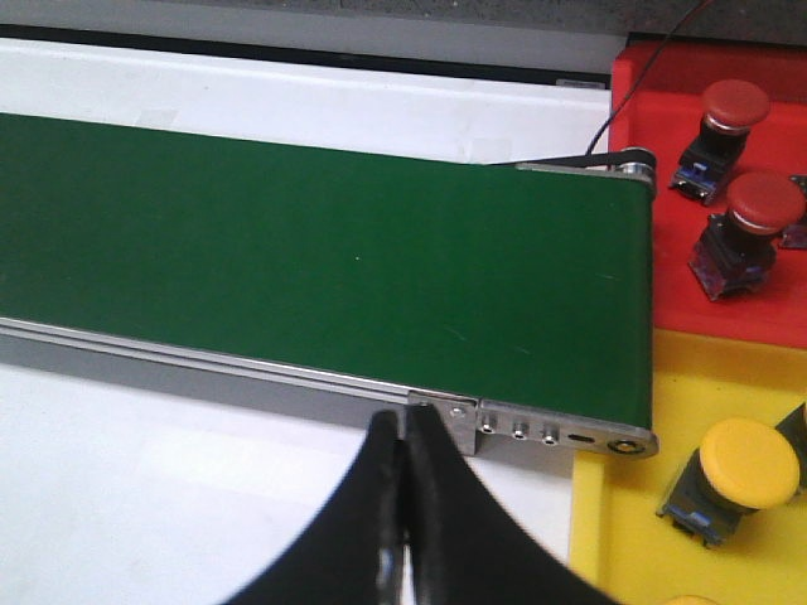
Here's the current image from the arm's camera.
Prompt: Measure how far the yellow cap @ x=749, y=463 is from the gripper's fingertips.
Response: About 0.20 meters

Prompt: How far ahead of the fingertips is the red button @ x=738, y=103, measured along the gripper's pointing direction?
Response: About 0.29 meters

Prompt: teleop check: sideways distance from claw to the red tray @ x=660, y=120?
Response: 0.19 meters to the right

